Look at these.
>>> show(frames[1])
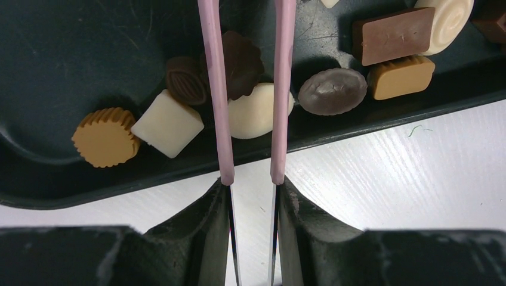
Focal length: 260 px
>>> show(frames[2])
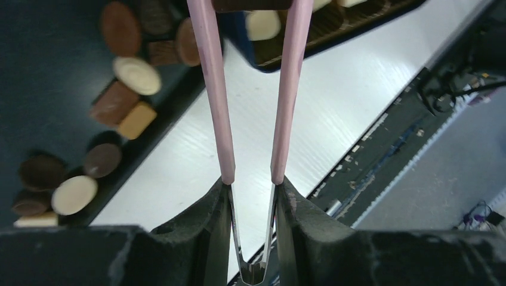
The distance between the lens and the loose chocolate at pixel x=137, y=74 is 202 mm.
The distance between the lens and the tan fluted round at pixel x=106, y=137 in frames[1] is 125 mm.
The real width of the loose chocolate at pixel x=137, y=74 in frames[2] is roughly 24 mm.
